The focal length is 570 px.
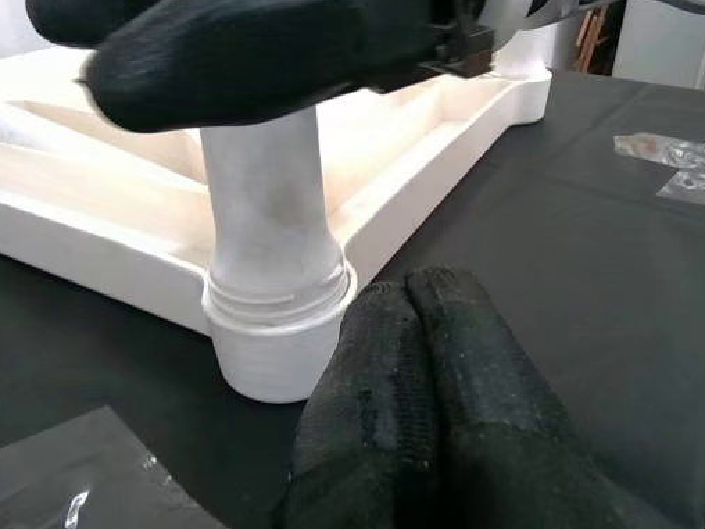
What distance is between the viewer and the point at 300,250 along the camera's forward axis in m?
0.197

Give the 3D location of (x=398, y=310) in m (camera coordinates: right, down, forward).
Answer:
(0.006, 0.006, 0.079)

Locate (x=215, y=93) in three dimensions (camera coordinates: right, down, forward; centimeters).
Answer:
(-2.3, -2.8, 9.1)

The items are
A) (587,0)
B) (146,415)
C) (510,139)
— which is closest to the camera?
(587,0)

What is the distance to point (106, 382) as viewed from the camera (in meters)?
0.228

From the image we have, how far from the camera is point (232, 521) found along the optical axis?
0.176 metres

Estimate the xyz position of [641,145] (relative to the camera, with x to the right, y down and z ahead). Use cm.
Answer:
(22.9, -9.5, 43.2)

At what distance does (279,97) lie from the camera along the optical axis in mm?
96

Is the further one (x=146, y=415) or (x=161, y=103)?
(x=146, y=415)

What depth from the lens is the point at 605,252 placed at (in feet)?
1.000

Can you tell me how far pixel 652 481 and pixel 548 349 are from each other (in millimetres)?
67

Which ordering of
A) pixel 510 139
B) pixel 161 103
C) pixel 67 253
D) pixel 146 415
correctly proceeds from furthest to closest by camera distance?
pixel 510 139
pixel 67 253
pixel 146 415
pixel 161 103

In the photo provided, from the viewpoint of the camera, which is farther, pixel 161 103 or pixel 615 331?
pixel 615 331

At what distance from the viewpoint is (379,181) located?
1.122ft

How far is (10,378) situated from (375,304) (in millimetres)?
208

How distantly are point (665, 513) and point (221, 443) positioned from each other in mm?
148

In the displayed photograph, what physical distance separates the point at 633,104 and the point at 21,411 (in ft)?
1.755

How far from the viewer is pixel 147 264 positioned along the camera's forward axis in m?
0.242

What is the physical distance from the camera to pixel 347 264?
218 mm

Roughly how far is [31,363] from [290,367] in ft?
0.379

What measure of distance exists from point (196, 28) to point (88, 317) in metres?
0.210

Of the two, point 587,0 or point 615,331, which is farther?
point 615,331

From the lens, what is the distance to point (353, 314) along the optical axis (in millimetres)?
86
